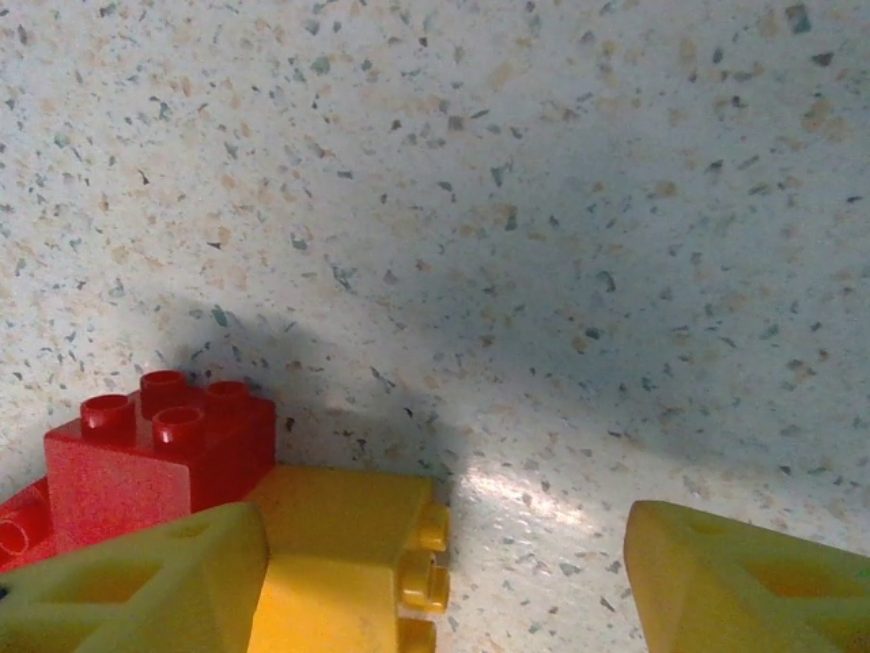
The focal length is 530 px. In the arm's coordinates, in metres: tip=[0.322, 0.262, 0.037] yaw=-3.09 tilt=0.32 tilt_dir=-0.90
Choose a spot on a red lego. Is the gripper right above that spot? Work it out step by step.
Red lego: at (165, 452)
Spot straight below the gripper: (465, 466)
Gap right in the picture ≈ -0.051 m
Gap up in the picture ≈ 0.013 m
Picture right, in the arm's axes = (cos(yaw), sin(yaw)) = (cos(-3.09), sin(-3.09)) = (-0.999, -0.052)
Picture up, in the arm's axes = (-sin(yaw), cos(yaw)) = (0.052, -0.999)
Move = gap right × picture right + gap up × picture up = -0.051 × (-0.999, -0.052) + 0.013 × (0.052, -0.999) = (0.052, -0.010) m
Target = tip + move = (0.322, 0.262) + (0.052, -0.010) = (0.374, 0.252) m
Distance to move = √(0.052² + (-0.010)²) = 0.053 m
Lined up (within 0.02 m)? 0.053 ≥ 0.02, so no
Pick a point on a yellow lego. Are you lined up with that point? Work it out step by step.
Yellow lego: at (355, 536)
Spot straight below the gripper: (465, 466)
Gap right in the picture ≈ -0.017 m
Gap up in the picture ≈ -0.004 m
Picture right, in the arm's axes = (cos(yaw), sin(yaw)) = (cos(-3.09), sin(-3.09)) = (-0.999, -0.052)
Picture up, in the arm's axes = (-sin(yaw), cos(yaw)) = (0.052, -0.999)
Move = gap right × picture right + gap up × picture up = -0.017 × (-0.999, -0.052) + (-0.004) × (0.052, -0.999) = (0.017, 0.005) m
Target = tip + move = (0.322, 0.262) + (0.017, 0.005) = (0.339, 0.267) m
Distance to move = √(0.017² + 0.005²) = 0.018 m
Lined up (within 0.02 m)? 0.018 < 0.02, so yes
